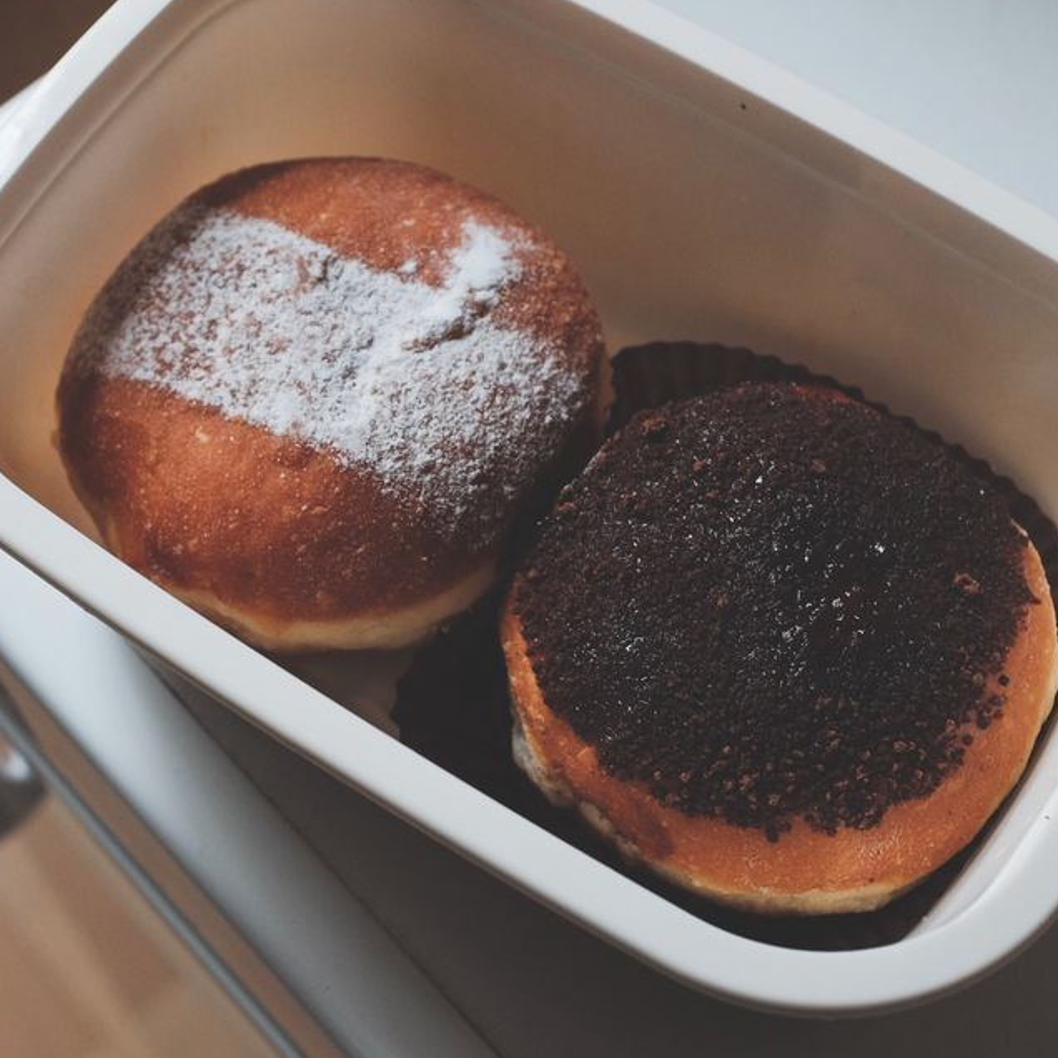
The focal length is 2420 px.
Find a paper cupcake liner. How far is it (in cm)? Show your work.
Position in the image: (476, 674)
Edges: (431, 757), (1052, 528)
Size in the image = √((1052 - 431)² + (757 - 528)²) = 662 px
Actual size ≈ 11.1 cm
Depth = focal length × actual size / size in the image = 2420 × 11.1 / 662 = 40.6 cm
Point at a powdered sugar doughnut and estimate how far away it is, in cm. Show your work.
Position in the image: (331, 400)
Edges: (75, 489), (591, 306)
Size in the image = √((591 - 75)² + (489 - 306)²) = 547 px
Actual size ≈ 8.8 cm
Depth = focal length × actual size / size in the image = 2420 × 8.8 / 547 = 38.9 cm
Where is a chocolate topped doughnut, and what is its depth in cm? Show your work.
Position in the image: (781, 649)
Edges: (521, 573), (1040, 722)
Size in the image = √((1040 - 521)² + (722 - 573)²) = 540 px
Actual size ≈ 8.3 cm
Depth = focal length × actual size / size in the image = 2420 × 8.3 / 540 = 37.2 cm
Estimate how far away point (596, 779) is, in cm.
37.1
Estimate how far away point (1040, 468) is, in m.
0.393
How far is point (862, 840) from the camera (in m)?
0.362
